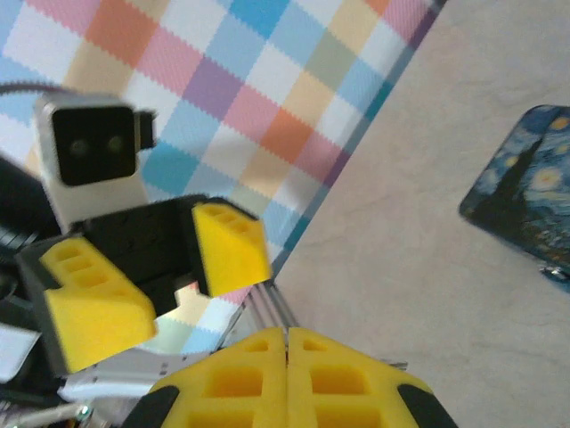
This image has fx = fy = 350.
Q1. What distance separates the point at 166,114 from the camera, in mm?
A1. 651 millimetres.

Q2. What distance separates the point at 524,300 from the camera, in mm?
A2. 340 millimetres.

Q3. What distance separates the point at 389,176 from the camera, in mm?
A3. 591 millimetres.

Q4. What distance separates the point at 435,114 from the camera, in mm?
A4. 563 millimetres.

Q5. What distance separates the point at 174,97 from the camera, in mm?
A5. 646 millimetres.

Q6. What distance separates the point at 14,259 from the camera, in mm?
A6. 228 millimetres.

